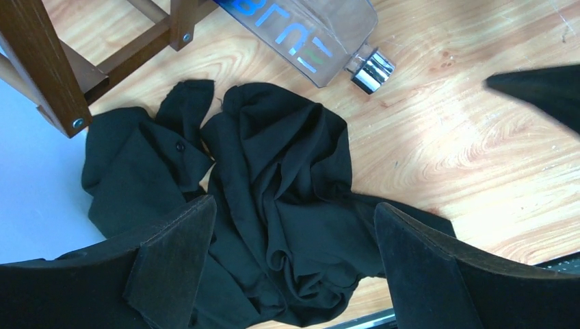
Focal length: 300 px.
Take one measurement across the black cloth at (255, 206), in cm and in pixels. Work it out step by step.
Real span ≈ 31.9 cm
Endpoints: (161, 107), (347, 302)
Apparent span = sqrt((347 - 161)^2 + (302 - 107)^2) = 269 px
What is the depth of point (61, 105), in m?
0.169
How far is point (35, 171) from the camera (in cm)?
33.9
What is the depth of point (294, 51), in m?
0.244
